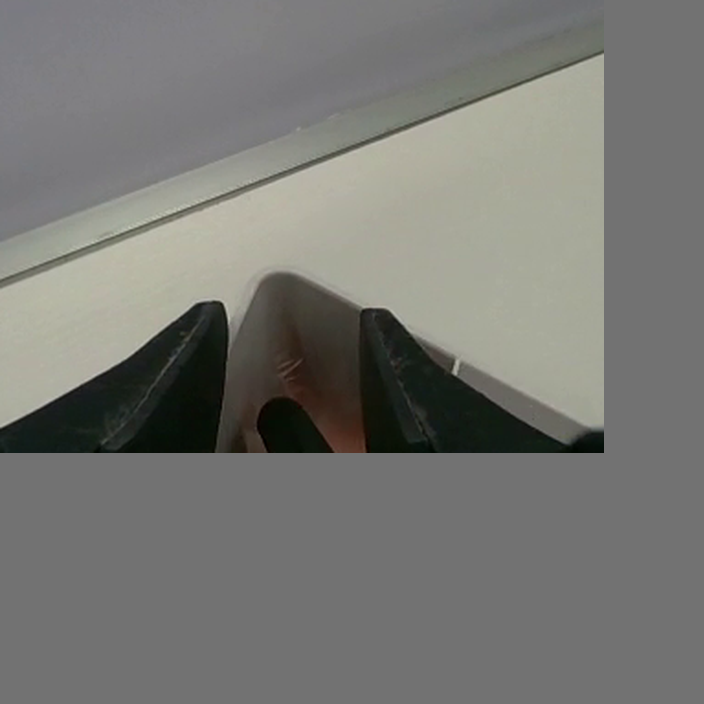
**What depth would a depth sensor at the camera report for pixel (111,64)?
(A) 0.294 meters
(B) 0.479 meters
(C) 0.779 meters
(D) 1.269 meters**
(A)

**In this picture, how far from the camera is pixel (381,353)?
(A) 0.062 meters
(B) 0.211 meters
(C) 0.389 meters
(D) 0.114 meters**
(D)

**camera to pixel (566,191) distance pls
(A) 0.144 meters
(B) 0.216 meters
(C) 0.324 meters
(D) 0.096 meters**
(C)

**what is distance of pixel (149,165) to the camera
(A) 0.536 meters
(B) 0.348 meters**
(B)

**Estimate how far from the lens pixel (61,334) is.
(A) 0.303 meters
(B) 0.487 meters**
(A)

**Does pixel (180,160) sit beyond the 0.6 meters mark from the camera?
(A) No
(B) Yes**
(A)

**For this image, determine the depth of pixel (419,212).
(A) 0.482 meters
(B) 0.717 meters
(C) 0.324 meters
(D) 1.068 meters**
(C)

